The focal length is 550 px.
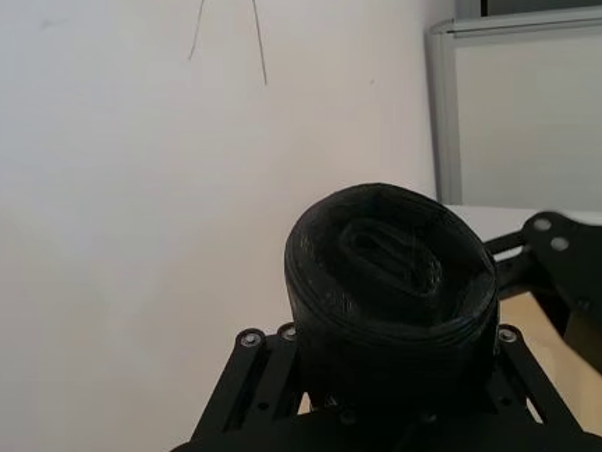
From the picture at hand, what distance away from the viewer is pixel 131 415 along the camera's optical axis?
0.963 feet

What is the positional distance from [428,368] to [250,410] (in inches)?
1.88

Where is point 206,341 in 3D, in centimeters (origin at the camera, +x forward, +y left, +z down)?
(35.2, 5.8, 7.3)

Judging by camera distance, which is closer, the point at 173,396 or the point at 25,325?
the point at 25,325

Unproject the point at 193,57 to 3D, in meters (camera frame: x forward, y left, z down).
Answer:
(0.314, 0.059, -0.093)

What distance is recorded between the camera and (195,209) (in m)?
0.330

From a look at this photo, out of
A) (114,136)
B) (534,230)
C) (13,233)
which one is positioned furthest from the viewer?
(114,136)

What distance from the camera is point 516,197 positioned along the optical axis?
83.3cm

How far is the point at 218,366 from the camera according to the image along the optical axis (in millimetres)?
365

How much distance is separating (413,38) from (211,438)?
2.253 ft

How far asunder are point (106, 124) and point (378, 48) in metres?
0.394

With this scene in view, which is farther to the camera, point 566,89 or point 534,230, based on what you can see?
point 566,89

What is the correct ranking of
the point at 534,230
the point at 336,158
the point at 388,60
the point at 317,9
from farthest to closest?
the point at 388,60
the point at 336,158
the point at 317,9
the point at 534,230

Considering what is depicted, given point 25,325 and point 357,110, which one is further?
point 357,110

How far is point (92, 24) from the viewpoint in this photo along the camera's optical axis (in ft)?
0.821

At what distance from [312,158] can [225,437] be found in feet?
1.176

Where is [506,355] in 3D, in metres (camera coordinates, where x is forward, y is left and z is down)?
(0.146, -0.057, 0.036)

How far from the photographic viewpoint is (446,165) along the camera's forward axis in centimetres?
86.5

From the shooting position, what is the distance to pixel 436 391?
12.7 centimetres

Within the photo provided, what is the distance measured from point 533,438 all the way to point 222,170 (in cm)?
26.8

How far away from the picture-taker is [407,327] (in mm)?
123

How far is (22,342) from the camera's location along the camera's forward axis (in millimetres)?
234

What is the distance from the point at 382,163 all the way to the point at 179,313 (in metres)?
0.377
